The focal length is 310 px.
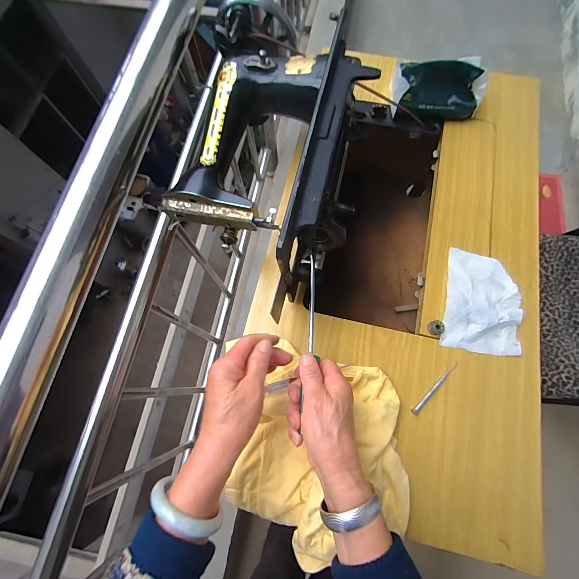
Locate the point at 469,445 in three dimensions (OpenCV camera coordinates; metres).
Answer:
(0.239, 0.208, 0.406)

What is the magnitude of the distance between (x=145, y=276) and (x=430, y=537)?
1.759 feet

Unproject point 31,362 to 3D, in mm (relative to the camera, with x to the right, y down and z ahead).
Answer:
(-260, 74, 307)

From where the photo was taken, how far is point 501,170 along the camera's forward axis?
53.3cm

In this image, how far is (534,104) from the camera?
567mm

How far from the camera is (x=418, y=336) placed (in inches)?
17.88

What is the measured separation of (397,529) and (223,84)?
632mm

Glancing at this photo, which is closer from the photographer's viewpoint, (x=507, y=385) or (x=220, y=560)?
(x=507, y=385)

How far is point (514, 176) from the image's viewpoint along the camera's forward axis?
1.732 ft

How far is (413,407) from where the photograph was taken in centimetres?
41.9

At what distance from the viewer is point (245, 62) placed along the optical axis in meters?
0.45

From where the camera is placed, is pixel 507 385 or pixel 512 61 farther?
pixel 512 61

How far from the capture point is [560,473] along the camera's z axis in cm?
106.6

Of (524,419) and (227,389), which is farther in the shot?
(524,419)

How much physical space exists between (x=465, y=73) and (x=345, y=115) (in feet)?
0.87

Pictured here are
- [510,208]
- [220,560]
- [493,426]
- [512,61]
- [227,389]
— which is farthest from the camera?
[512,61]

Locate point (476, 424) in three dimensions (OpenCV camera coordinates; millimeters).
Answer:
(253, 183, 414)

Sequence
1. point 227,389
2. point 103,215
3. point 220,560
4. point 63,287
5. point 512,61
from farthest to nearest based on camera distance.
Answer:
point 512,61
point 220,560
point 103,215
point 63,287
point 227,389

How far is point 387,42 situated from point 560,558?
7.352 ft

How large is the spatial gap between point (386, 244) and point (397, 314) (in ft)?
0.58

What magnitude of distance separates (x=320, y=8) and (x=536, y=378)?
1.76m

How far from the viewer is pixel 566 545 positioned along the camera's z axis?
1.02 metres

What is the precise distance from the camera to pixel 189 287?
96.9cm
